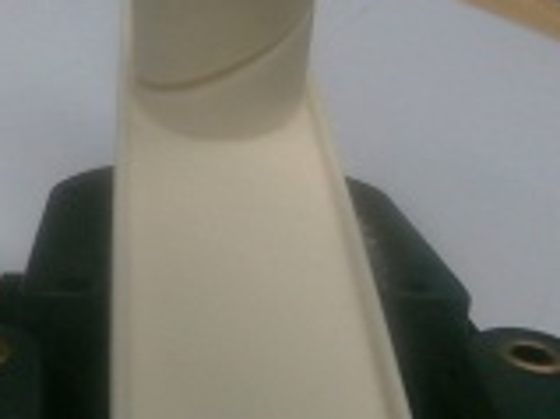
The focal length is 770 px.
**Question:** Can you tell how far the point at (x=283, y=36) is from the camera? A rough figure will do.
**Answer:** 0.10 m

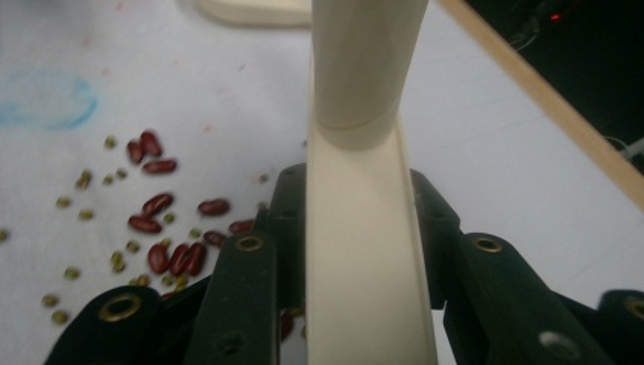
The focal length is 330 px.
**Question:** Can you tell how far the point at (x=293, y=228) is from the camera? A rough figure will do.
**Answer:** 0.08 m

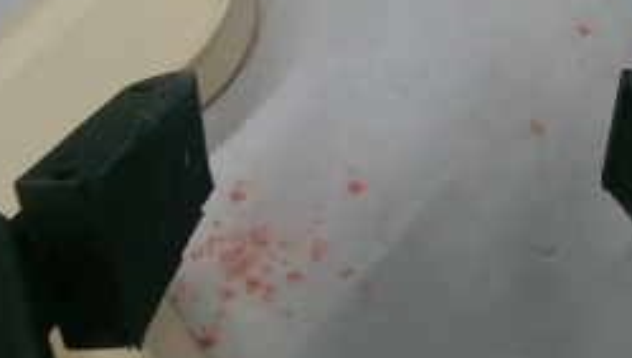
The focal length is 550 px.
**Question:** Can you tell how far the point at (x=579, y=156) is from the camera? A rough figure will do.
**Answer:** 0.12 m

